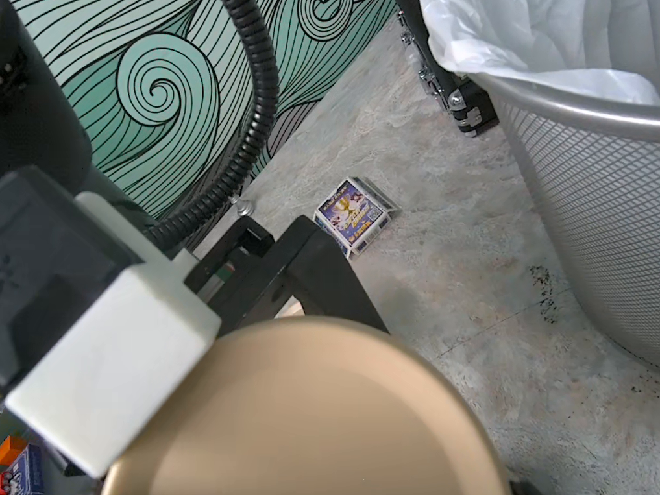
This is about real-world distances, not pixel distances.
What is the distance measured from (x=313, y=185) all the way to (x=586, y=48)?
0.416 m

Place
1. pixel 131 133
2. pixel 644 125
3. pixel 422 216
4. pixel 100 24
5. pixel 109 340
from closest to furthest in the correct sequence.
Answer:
1. pixel 109 340
2. pixel 644 125
3. pixel 422 216
4. pixel 100 24
5. pixel 131 133

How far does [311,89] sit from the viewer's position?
0.799m

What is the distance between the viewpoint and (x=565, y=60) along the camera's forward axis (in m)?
0.254

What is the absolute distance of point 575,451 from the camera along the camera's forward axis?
337mm

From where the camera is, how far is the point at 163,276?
0.081 metres

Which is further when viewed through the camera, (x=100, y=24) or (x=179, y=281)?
(x=100, y=24)

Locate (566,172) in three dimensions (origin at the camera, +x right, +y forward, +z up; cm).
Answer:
(10.1, 19.5, 3.0)

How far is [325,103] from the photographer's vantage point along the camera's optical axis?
738 millimetres

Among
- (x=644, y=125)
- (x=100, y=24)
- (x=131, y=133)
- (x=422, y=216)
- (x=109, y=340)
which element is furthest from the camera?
(x=131, y=133)

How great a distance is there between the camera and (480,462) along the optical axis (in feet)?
0.254

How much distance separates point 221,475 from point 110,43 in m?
0.667

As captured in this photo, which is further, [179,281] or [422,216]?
[422,216]

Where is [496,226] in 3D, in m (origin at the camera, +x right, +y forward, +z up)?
(0.171, 0.462, 0.019)

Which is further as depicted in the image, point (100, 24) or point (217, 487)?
point (100, 24)

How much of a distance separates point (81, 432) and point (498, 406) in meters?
0.373

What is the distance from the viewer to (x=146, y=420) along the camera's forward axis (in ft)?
0.239

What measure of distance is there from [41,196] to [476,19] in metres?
0.184

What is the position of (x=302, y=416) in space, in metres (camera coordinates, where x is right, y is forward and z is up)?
(-0.005, 0.080, -0.029)

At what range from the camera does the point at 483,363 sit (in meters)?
0.403

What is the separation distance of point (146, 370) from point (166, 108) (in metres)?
0.681

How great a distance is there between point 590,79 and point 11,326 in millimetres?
171

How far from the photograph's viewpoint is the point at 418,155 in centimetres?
56.9
